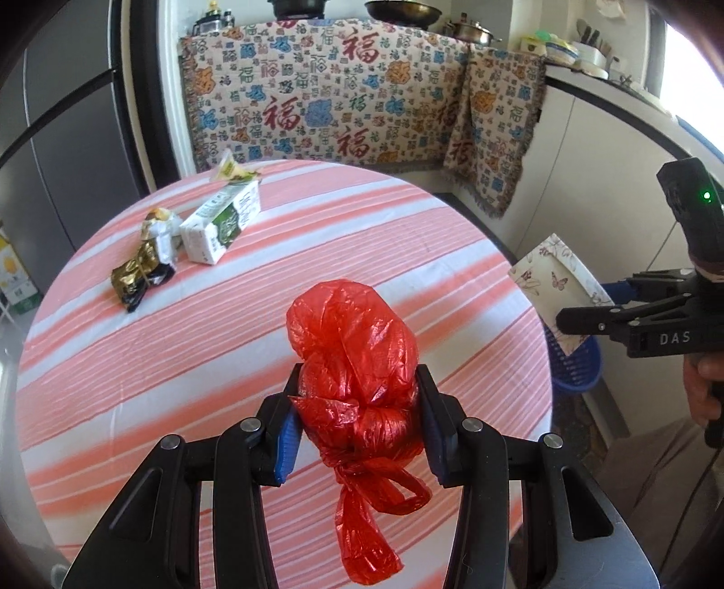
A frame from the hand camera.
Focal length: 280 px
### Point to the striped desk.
317,236

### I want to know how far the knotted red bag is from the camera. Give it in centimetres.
roughly 10.3 centimeters

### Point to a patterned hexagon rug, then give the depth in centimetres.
no patterned hexagon rug in view

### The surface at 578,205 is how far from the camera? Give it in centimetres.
roughly 57.7 centimeters

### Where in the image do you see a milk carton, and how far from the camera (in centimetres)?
222,222, 27.0 centimeters

